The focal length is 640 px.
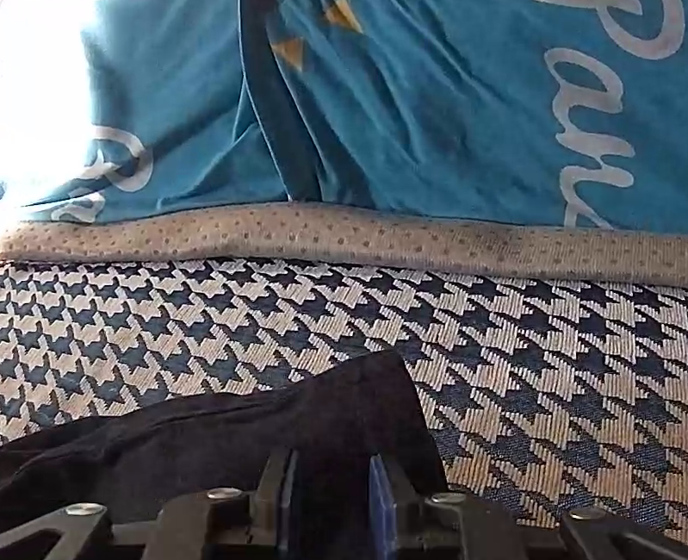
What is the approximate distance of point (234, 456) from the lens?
163mm

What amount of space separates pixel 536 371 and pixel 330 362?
0.272 ft

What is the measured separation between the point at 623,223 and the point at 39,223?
350mm

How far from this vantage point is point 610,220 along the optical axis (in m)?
0.300

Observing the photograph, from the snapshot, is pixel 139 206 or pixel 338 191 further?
pixel 139 206

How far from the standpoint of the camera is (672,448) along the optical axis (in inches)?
7.78

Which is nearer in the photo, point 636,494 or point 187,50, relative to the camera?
point 636,494

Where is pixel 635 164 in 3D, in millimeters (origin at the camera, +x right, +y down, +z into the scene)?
(140, -57, 284)

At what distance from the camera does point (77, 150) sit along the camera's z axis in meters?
0.380

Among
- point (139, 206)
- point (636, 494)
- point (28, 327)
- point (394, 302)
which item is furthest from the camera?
point (139, 206)

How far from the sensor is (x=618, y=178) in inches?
11.45

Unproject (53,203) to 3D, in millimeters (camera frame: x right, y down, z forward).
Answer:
(-193, -53, 398)

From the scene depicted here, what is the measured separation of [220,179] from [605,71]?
0.211 metres

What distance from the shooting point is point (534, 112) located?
29.2 centimetres

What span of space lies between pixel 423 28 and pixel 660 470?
22.2 centimetres

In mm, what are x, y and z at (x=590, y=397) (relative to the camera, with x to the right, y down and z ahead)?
(91, 42, 222)

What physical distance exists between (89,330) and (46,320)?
35mm

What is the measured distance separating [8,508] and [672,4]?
33.8 centimetres

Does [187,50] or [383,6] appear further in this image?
[187,50]

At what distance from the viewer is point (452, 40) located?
0.293 metres

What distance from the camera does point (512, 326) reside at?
0.854ft

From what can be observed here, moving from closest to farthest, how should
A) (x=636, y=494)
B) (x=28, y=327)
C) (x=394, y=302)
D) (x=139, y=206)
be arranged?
(x=636, y=494) → (x=394, y=302) → (x=28, y=327) → (x=139, y=206)

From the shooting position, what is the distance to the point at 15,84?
38.1 centimetres
